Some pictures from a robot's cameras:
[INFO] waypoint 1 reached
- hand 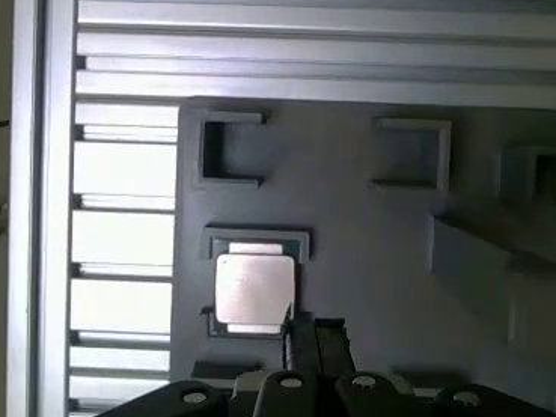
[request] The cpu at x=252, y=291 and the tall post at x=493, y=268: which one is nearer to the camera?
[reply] Closer: the tall post
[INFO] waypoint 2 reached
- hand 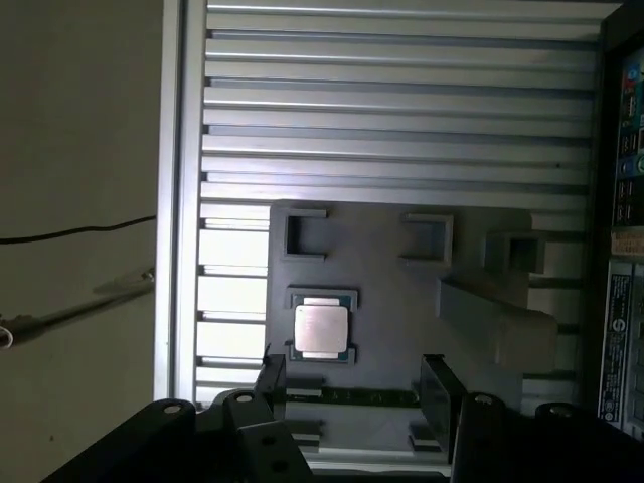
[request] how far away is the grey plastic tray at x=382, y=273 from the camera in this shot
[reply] About 33.0 cm from the camera.
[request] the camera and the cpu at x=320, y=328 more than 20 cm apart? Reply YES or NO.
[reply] YES
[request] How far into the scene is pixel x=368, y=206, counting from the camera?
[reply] Depth: 32.9 cm.
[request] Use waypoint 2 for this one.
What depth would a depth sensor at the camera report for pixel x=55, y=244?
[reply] Around 117.1 cm.
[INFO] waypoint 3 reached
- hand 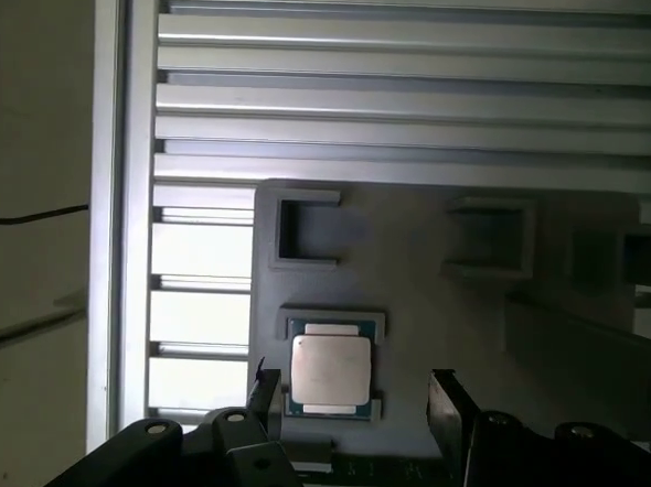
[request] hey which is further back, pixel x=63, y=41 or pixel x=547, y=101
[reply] Pixel x=63, y=41 sits farther back.
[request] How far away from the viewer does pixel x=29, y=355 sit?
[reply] Roughly 108.8 cm.
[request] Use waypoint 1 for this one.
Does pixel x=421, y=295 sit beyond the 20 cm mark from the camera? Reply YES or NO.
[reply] YES
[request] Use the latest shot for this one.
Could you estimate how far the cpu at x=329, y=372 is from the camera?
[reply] Roughly 23.1 cm.
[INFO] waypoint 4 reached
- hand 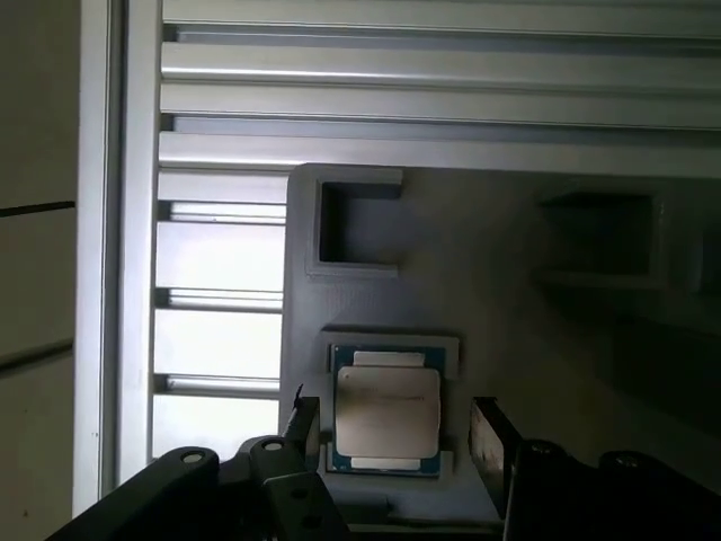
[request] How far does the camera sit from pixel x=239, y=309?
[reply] Roughly 20.3 cm from the viewpoint.
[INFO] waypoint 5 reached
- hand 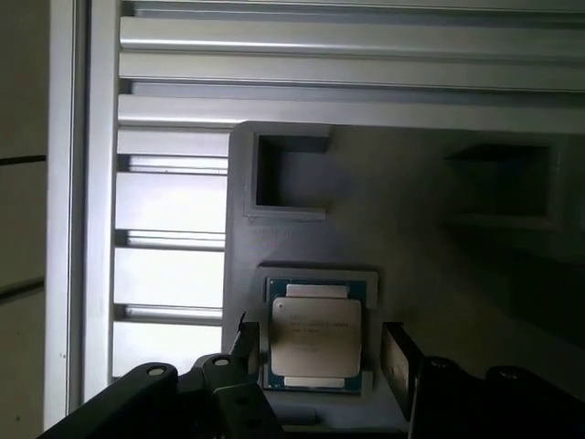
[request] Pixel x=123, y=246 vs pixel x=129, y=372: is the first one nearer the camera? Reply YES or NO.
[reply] NO
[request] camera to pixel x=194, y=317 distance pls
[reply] It's roughly 19.2 cm from the lens.
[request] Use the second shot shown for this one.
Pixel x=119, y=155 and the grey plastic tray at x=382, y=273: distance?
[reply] My estimate is 109.4 cm.
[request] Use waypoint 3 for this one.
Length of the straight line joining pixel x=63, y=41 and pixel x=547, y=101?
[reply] Estimated: 120.7 cm.
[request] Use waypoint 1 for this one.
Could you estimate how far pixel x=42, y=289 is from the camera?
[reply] Somewhere near 34.8 cm.
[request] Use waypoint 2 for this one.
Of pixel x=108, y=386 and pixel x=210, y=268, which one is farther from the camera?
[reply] Pixel x=108, y=386, it's more distant.
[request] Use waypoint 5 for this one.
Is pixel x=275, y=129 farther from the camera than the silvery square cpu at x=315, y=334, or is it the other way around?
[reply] The silvery square cpu at x=315, y=334, it's more distant.
